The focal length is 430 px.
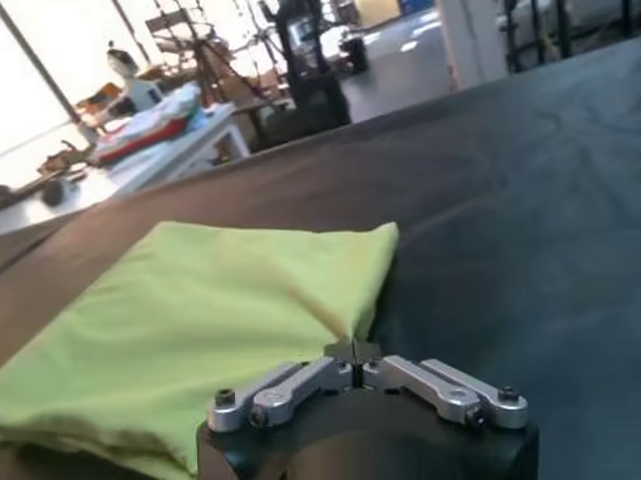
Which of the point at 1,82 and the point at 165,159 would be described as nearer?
the point at 165,159

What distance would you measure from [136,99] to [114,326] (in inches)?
115.03

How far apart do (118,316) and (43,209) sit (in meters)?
0.946

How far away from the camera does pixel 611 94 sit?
369mm

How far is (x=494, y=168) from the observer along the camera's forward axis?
348 mm

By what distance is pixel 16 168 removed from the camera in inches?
135.29

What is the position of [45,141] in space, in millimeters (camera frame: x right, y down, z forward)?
(-2320, -829, 3662)

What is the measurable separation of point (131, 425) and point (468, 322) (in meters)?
0.188

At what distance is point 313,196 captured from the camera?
1.478 ft

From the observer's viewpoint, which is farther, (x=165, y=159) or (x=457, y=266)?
(x=165, y=159)

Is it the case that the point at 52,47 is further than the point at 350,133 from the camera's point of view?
Yes

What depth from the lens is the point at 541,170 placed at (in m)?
0.319

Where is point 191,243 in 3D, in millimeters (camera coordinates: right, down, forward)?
(-106, 3, 355)

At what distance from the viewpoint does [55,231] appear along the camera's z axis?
79.3 cm

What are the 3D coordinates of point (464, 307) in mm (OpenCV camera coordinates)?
(81, 38, 241)

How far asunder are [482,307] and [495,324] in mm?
16

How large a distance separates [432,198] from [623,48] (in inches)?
11.44

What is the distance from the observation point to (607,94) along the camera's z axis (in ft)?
1.221

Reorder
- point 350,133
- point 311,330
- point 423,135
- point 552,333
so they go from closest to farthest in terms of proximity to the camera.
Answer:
1. point 552,333
2. point 311,330
3. point 423,135
4. point 350,133

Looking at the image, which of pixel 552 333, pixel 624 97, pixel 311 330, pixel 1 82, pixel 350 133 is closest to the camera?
pixel 552 333

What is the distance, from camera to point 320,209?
0.417 m

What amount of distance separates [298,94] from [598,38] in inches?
80.62

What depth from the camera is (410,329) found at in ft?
0.798
